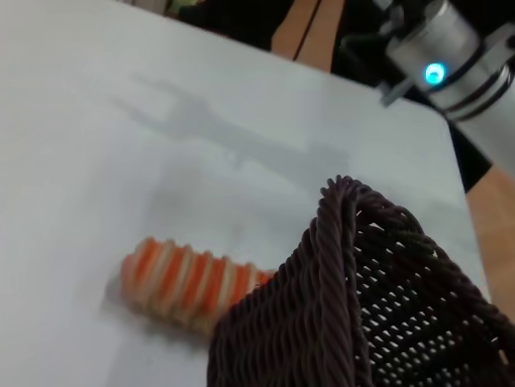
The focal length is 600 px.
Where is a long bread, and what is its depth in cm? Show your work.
Pixel: (187, 283)
Opposite edges: (176, 325), (203, 252)
Apparent size = sqrt((203 - 176)^2 + (325 - 252)^2) = 78 px
True size ≈ 5.8 cm
Depth = focal length * true size / apparent size = 600 * 5.8 / 78 = 44.6 cm
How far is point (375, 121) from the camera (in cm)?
74.0
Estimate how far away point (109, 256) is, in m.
0.48
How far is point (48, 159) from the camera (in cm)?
54.0
